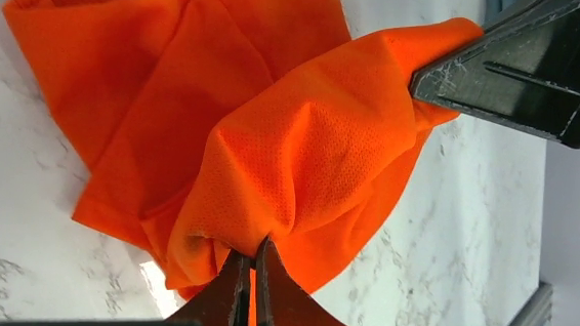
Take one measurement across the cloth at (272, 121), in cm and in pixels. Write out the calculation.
Actual size ≈ 19.6 cm
Edges: (64, 132), (457, 112)
Size in the image = sqrt((457 - 64)^2 + (132 - 112)^2) = 394 px
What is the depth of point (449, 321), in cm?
49.3
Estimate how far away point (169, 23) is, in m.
0.204
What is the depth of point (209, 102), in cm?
21.9
